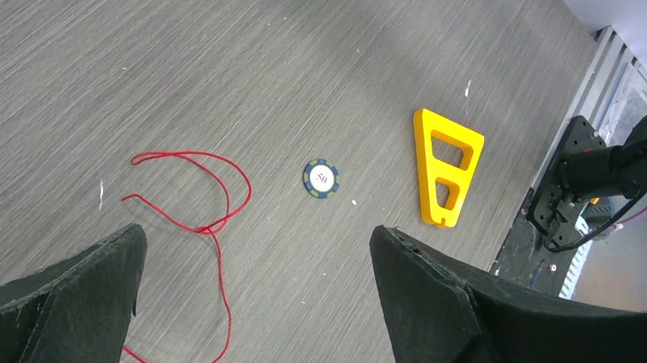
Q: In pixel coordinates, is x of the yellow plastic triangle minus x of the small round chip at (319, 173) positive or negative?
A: positive
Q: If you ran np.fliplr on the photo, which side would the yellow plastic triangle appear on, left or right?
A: left
